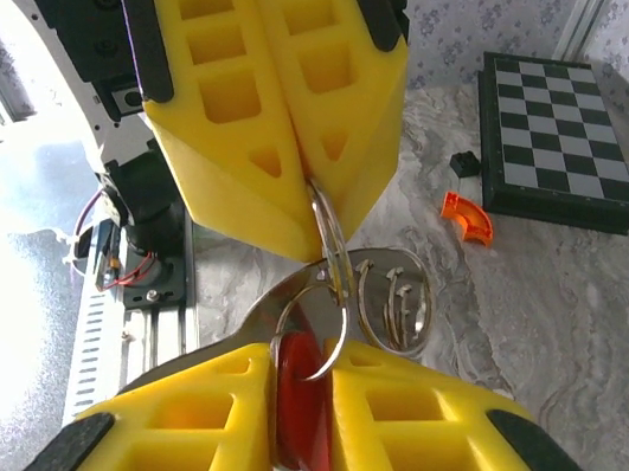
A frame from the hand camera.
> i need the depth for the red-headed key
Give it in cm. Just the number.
7.9
